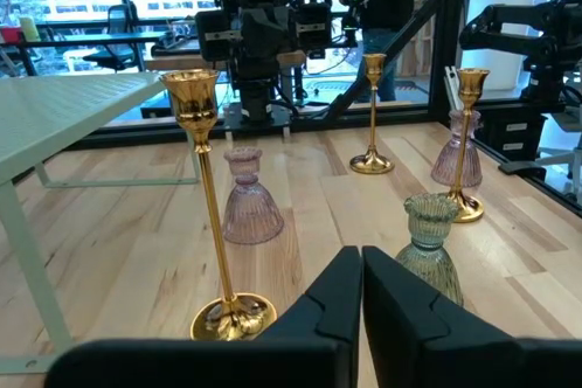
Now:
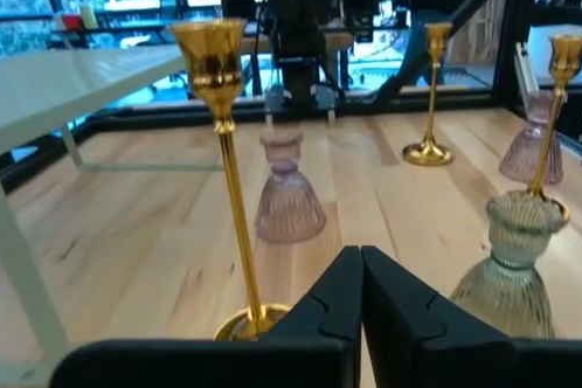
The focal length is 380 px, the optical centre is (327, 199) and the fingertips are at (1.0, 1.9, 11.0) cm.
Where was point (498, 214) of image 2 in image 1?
[412, 208]
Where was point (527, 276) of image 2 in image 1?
[439, 255]
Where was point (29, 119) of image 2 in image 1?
[38, 145]
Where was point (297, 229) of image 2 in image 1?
[259, 232]
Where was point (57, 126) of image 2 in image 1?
[58, 151]
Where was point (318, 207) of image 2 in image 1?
[277, 212]
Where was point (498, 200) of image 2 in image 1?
[413, 198]
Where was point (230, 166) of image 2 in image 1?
[210, 179]
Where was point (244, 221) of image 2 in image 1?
[219, 225]
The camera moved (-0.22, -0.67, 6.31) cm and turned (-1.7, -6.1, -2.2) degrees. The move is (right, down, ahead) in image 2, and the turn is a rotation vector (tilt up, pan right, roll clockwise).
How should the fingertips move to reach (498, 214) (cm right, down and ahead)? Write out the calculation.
Same point in image 1: (412, 208)
Lens distortion: small
Without the rotation = (412, 208) rotated by (1.7, 6.1, 2.2) degrees = (455, 201)
Shift in x = 455 − 498 = -43 px
Pixels from centre = 455 − 327 = 128 px
Depth = (focal length × move right − pixels from centre × move ahead) ÷ shift = (380 × (-0.22) − 128 × 6.31) ÷ (-43) = (-83.6 − 807.68) ÷ (-43) = -891.28 ÷ (-43) = 20.7 cm
Right of the camera = (x − centre x) × depth ÷ focal length = (498 − 327) × 20.7 ÷ 380 = 9.3 cm
Down from the camera = (y − centre y) × depth ÷ focal length = (214 − 199) × 20.7 ÷ 380 = 0.8 cm
Offset = (right, down, depth) − fingertips = (9.3, 0.8, 20.7) − (1.0, 1.9, 11.0) = (8.3, -1.1, 9.7) cm
Is that point where the fingertips would close? no
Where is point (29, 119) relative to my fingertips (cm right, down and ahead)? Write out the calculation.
Same point in image 1: (38, 145)
Lens distortion: small
Without the rotation = (38, 145) rotated by (1.7, 6.1, 2.2) degrees = (98, 128)
Shift in x = 98 − 29 = 69 px
Pixels from centre = 98 − 327 = -229 px
Depth = (focal length × move right − pixels from centre × move ahead) ÷ shift = (380 × (-0.22) − (-229) × 6.31) ÷ 69 = (-83.6 − (-1444.99)) ÷ 69 = 1361.39 ÷ 69 = 19.7 cm
Right of the camera ≈ -15.7 cm
Down from the camera ≈ -4.2 cm
Offset = (right, down, depth) − fingertips = (-15.7, -4.2, 19.7) − (1.0, 1.9, 11.0) = (-16.7, -6.1, 8.7) cm
Is that point where the fingertips would close? no
